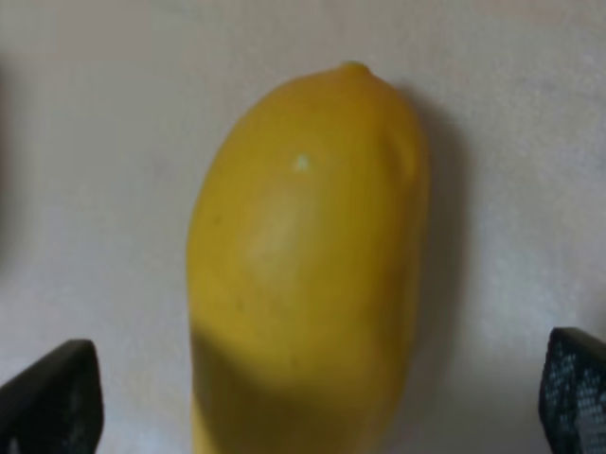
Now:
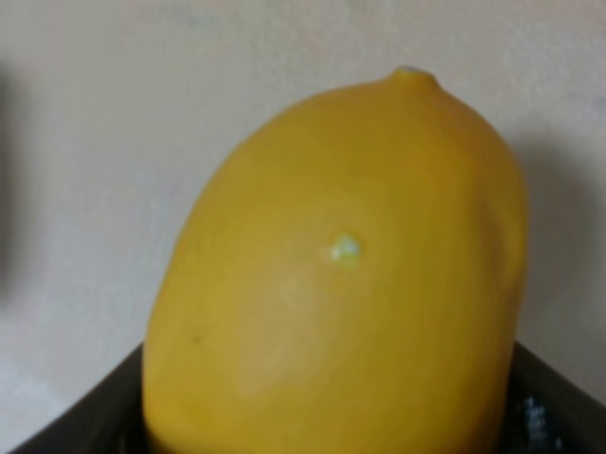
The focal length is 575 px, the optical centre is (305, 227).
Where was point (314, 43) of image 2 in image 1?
[291, 36]
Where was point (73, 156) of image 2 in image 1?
[64, 141]
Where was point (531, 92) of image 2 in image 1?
[487, 81]
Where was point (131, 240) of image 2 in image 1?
[120, 221]
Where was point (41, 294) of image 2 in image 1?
[34, 273]
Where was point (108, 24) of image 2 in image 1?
[98, 17]
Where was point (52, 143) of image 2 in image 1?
[44, 129]
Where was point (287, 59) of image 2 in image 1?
[265, 50]
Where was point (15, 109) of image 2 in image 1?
[9, 97]
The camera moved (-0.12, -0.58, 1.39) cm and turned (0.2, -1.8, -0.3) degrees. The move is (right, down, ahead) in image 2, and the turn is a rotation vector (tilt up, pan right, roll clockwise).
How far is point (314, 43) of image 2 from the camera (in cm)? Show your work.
Match in image 1: (291, 36)
Lens distortion: small
Corrected for the turn = (291, 36) rotated by (-0.2, 1.8, 0.3) degrees = (310, 38)
Parallax in y = 38 - 43 = -5 px, too small to triangulate
Estimated depth ≈ 15.7 cm
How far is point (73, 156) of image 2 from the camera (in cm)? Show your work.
Match in image 1: (64, 141)
Lens distortion: small
Corrected for the turn = (64, 141) rotated by (-0.2, 1.8, 0.3) degrees = (86, 143)
Parallax in x = 86 - 73 = 13 px
Pixels from centre = 86 - 305 = -219 px
Depth = (focal length * move right - pixels from centre * move ahead) / parallax = (575 * (-0.12) - (-219) * 1.39) / 13 = (-69 - (-304.41)) / 13 = 235.41 / 13 = 18.1 cm
